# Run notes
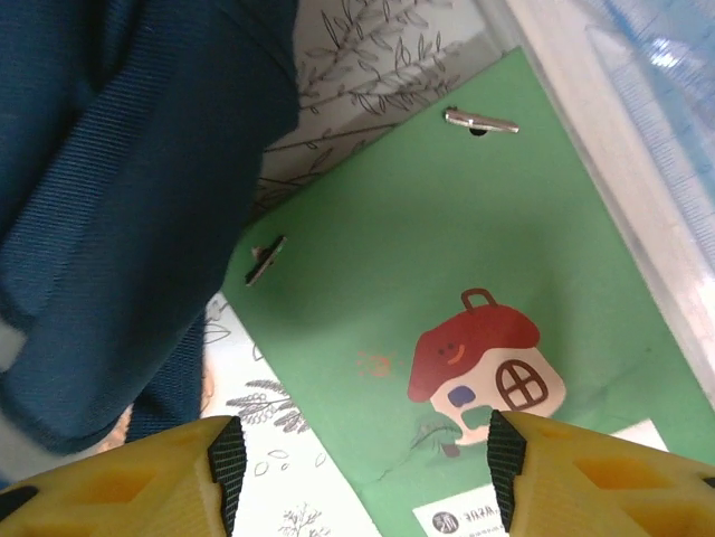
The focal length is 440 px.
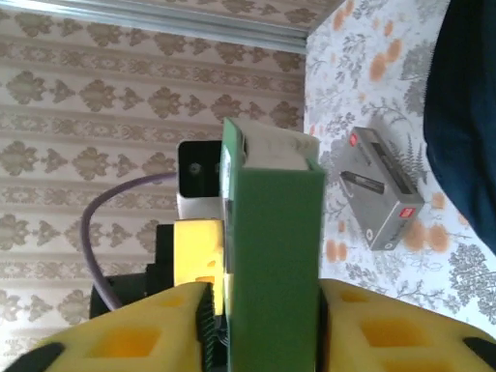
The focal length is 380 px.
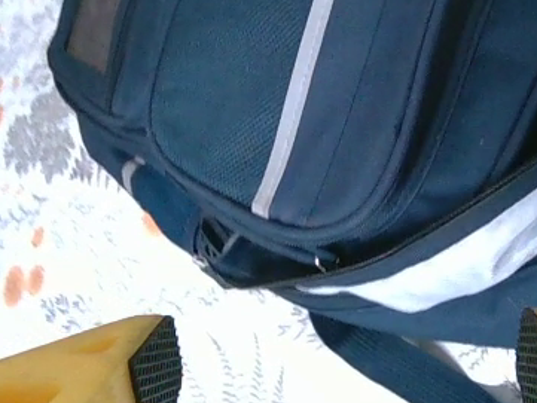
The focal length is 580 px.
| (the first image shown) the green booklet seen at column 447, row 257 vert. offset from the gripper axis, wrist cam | Up by 1.2 inches. |
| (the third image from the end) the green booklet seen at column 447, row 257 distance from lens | 4.1 inches. |
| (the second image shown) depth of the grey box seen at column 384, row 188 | 17.4 inches. |
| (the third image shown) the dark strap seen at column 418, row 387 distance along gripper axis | 4.9 inches. |
